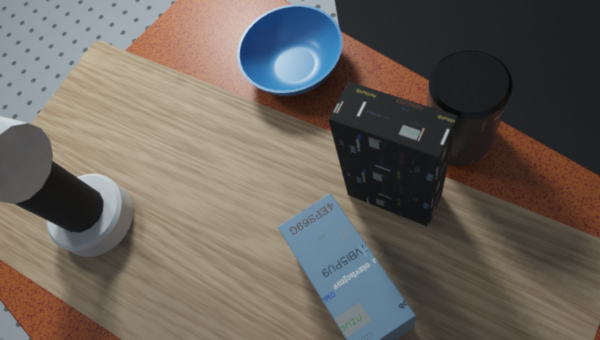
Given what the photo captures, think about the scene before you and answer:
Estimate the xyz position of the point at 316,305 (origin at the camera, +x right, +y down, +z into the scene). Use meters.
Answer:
(0.017, 0.138, 0.512)

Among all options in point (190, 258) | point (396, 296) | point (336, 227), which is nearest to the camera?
point (396, 296)

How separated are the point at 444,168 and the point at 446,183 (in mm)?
102

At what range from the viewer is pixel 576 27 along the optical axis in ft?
2.273

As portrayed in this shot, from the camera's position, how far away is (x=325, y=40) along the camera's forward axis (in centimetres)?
62.8

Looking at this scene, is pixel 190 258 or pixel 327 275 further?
pixel 190 258

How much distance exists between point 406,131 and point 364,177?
0.338 ft

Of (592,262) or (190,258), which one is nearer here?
(592,262)

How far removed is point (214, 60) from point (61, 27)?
49.96 inches

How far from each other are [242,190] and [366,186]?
15.5 cm

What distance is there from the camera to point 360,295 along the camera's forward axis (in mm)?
429

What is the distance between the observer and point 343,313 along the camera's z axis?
42.5cm

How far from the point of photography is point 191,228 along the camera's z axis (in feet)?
1.875

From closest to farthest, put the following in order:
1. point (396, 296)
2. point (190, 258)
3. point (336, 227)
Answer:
point (396, 296) → point (336, 227) → point (190, 258)

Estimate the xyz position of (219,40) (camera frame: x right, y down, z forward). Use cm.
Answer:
(-10.8, -17.5, 67.7)

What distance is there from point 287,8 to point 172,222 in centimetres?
29.6

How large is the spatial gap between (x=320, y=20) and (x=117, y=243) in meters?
0.358

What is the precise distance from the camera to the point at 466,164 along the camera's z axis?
1.768 ft

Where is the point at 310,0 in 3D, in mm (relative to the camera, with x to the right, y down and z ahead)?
(31, -517, 1536)

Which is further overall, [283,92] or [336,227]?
[283,92]

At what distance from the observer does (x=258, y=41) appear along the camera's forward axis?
63.8 centimetres

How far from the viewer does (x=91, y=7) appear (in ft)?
5.562

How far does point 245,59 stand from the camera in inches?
24.44
